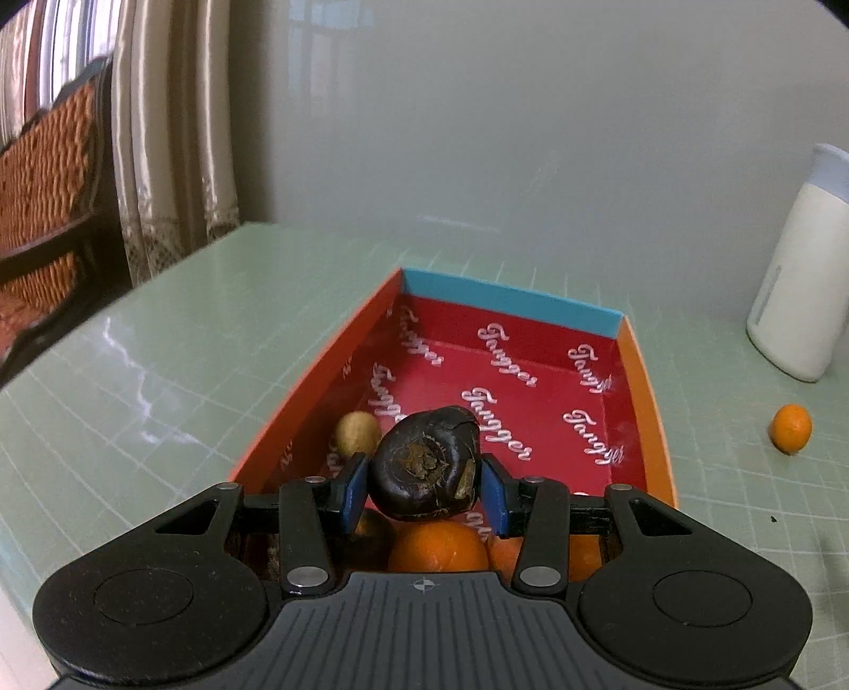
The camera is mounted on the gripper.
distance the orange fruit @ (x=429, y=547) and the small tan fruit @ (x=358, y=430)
0.08 m

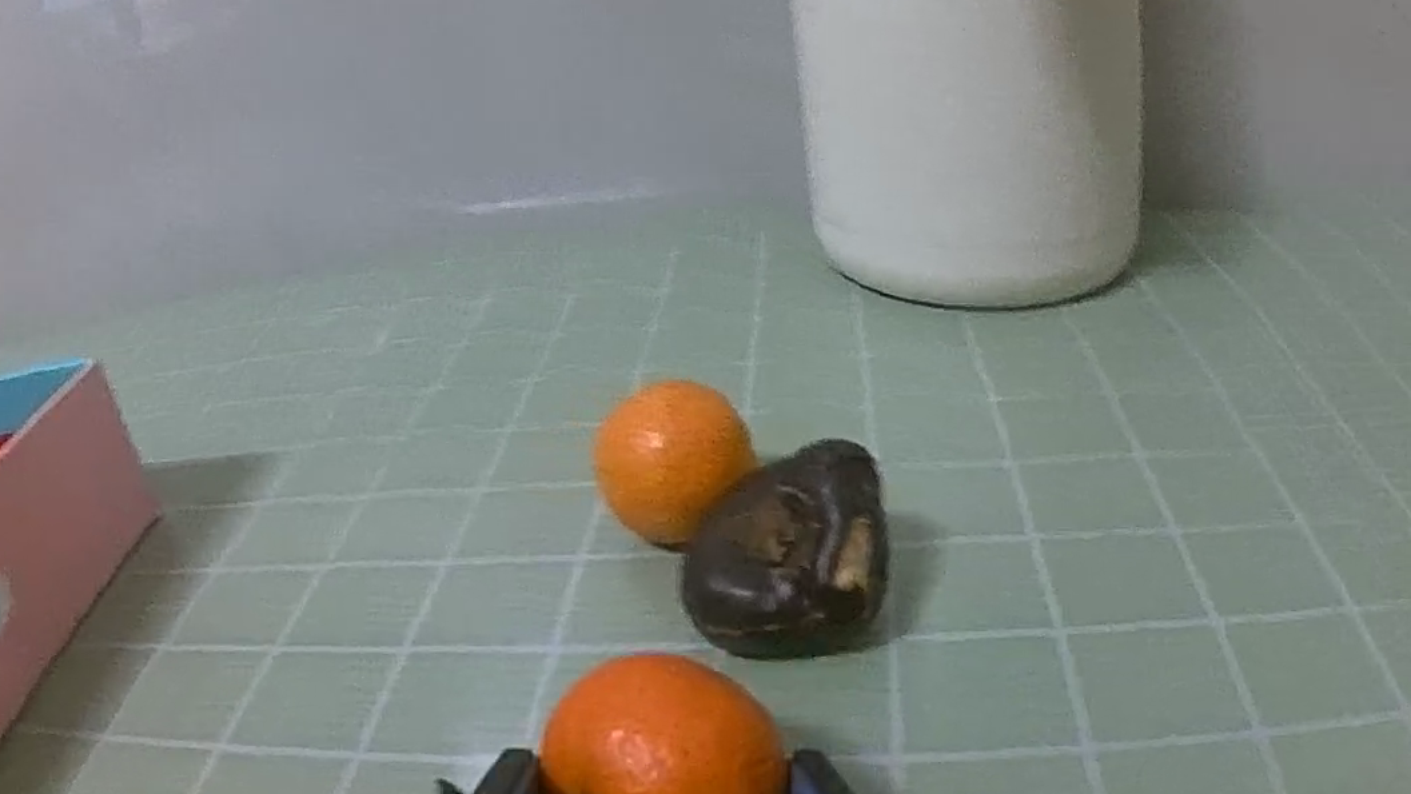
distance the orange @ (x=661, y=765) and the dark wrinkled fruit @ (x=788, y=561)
0.08 m

